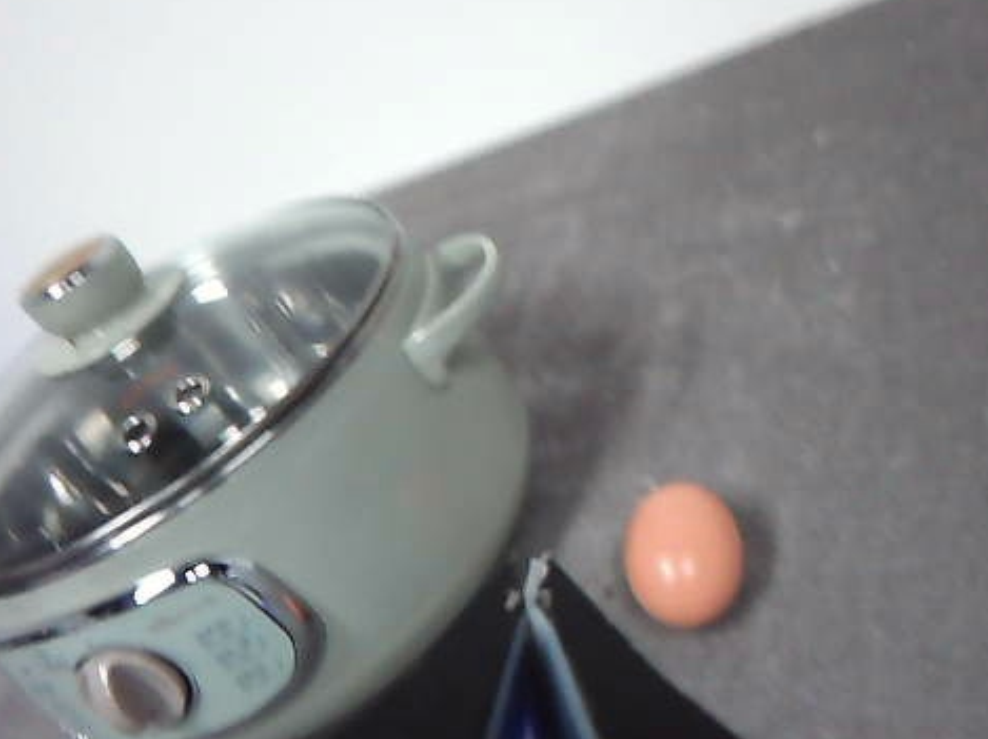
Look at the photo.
The range from the camera to the pot is 12.5in.
In the real scene, the egg at pixel (685, 544) and the pot at pixel (234, 489) are separated by 6.2in, point to point.
The egg is roughly 1.7in across.
